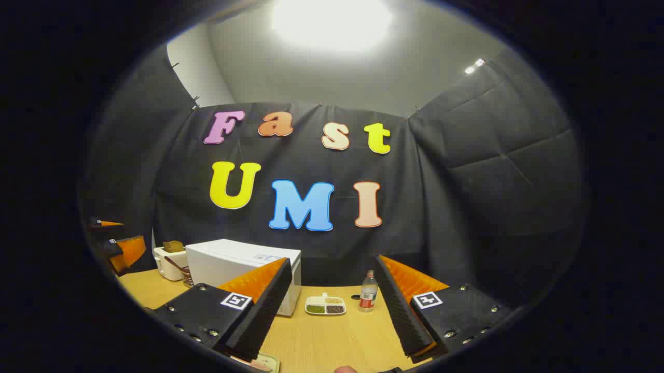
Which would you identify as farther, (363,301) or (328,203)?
(328,203)

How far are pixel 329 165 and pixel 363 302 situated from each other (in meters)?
0.84

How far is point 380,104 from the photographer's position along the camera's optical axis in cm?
233.5

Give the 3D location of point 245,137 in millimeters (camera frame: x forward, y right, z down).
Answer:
(960, -590, -405)

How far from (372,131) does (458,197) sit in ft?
2.57

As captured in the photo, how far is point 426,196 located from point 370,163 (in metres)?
0.42

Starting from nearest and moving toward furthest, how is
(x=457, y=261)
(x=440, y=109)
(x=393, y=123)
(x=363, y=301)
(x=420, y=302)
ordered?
(x=420, y=302) → (x=363, y=301) → (x=457, y=261) → (x=440, y=109) → (x=393, y=123)

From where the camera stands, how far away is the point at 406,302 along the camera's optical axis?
69mm

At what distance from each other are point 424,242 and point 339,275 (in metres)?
0.55

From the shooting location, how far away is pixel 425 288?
0.266 feet

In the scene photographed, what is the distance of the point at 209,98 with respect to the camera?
1595mm

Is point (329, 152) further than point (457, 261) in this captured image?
Yes

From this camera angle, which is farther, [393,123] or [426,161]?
[393,123]

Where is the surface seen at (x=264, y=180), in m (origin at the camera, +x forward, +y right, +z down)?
(0.909, -0.401, -0.069)

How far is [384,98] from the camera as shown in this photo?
218.6 cm

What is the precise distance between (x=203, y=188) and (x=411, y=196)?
1.31 m

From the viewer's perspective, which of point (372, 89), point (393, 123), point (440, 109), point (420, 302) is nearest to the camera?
point (420, 302)

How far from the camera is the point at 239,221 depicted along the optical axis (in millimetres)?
828

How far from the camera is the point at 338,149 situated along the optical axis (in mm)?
1045

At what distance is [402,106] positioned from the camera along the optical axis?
2.29 metres

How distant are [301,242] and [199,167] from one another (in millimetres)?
878

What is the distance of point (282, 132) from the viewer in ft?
3.33

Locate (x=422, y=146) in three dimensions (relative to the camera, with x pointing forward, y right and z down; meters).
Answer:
(0.989, 0.611, -0.339)
